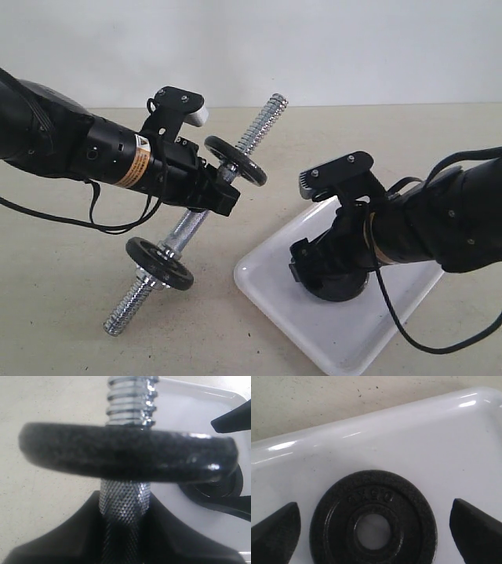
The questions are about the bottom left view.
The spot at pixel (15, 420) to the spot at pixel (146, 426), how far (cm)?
Around 22.7 cm
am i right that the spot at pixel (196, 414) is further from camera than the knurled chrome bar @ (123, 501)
Yes
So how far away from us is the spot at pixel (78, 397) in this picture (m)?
Around 0.278 m
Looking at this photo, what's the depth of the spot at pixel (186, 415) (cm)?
Around 29.9 cm
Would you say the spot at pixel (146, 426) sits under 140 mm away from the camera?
Yes
